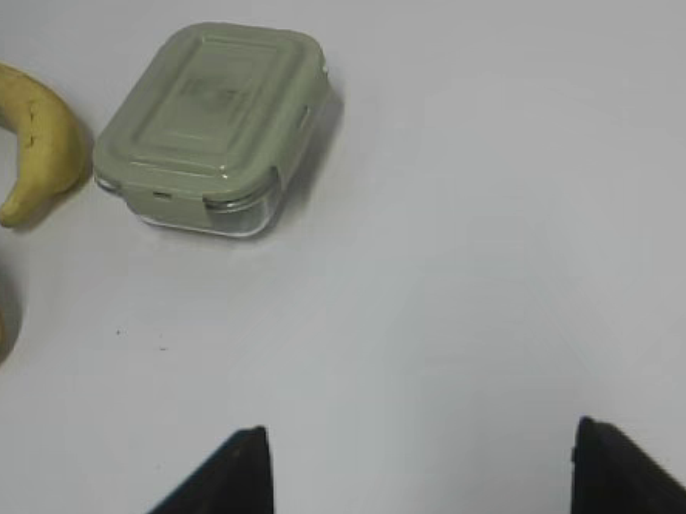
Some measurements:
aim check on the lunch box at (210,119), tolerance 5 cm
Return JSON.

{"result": false}

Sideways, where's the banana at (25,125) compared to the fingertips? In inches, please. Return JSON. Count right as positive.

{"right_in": -8.6}

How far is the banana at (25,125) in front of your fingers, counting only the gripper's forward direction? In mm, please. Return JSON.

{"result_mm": 351}

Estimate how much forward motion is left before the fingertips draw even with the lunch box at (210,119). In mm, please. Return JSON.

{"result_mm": 317}

